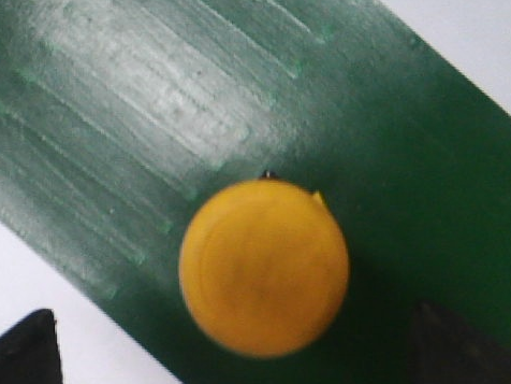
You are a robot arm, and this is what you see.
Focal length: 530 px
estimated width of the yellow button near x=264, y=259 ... 4 centimeters.
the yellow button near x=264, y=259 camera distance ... 12 centimeters.
